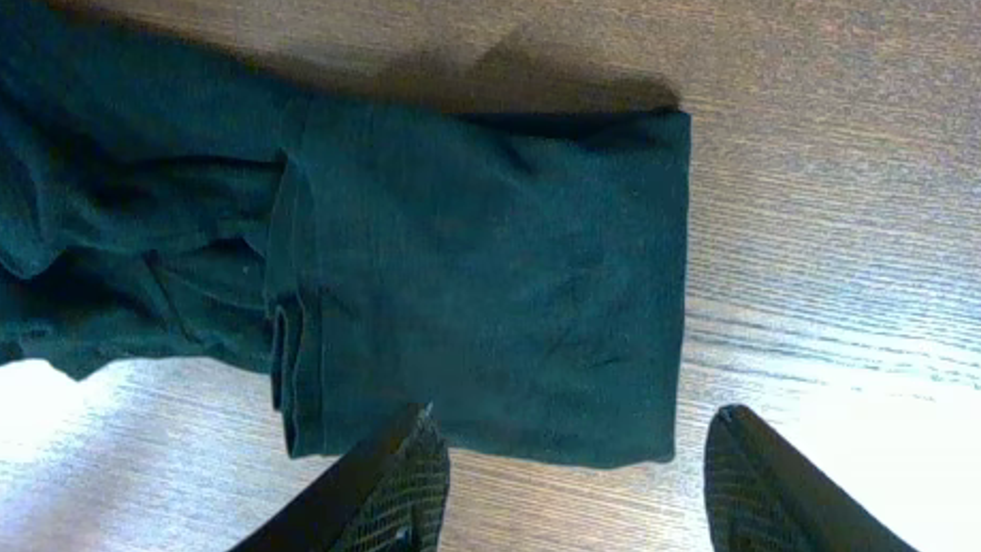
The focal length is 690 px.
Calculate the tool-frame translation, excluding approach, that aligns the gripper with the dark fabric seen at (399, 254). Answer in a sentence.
The sideways and vertical offset from the gripper's axis to the dark fabric seen at (399, 254) is 0.069 meters to the left and 0.068 meters down.

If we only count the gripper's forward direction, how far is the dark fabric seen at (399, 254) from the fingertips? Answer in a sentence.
The approach-axis offset between the TCP and the dark fabric seen at (399, 254) is 0.167 meters.

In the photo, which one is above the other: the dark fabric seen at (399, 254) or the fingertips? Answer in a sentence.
In the photo, the dark fabric seen at (399, 254) is above the fingertips.

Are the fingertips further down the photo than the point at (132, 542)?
No.

